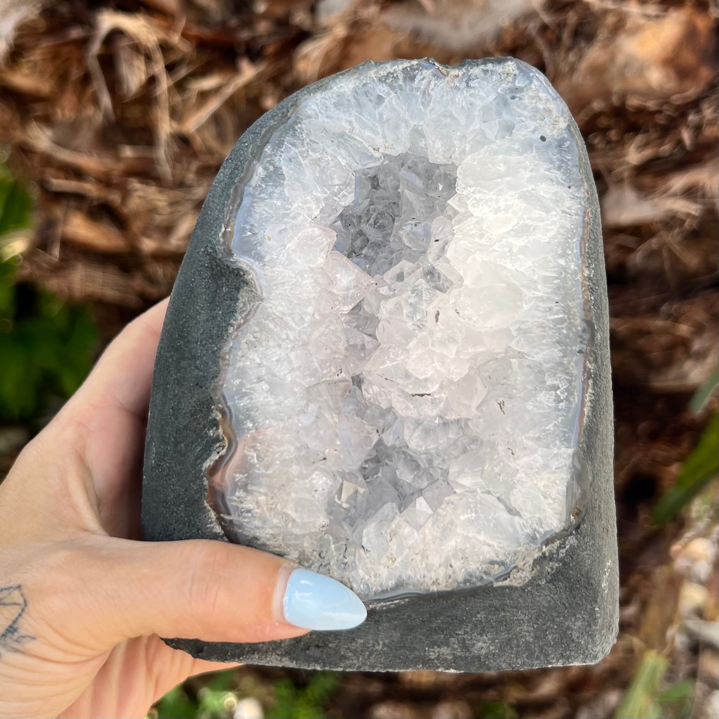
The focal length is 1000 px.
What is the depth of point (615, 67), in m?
0.309
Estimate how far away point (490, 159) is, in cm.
23.1
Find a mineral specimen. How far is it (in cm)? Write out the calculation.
Pixel: (408, 331)
Edge pixels: (375, 597), (440, 68)
Size in pixels = √((440 - 375)² + (597 - 68)²) = 533 px
Actual size ≈ 12.3 cm
Depth = focal length · actual size / size in pixels = 1000 · 12.3 / 533 = 23.1 cm
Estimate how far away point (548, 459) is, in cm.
22.8
